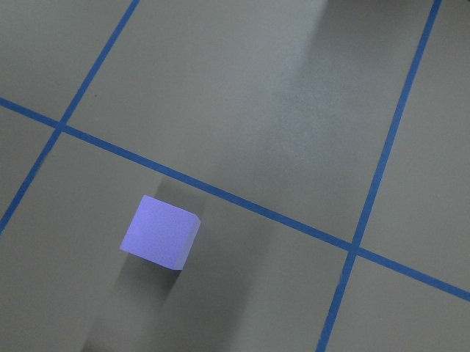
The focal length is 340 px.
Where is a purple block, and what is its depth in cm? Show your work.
Position in the image: (162, 231)
Edges: (150, 260), (171, 205)
Span in pixels = sqrt((171 - 150)**2 + (260 - 205)**2) = 59 px
Actual span ~ 5.9 cm
Distance = focal length * actual span / span in pixels = 340 * 5.9 / 59 = 34.0 cm
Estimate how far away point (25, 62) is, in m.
0.464
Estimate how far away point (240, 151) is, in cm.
43.6
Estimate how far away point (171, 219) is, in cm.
35.3
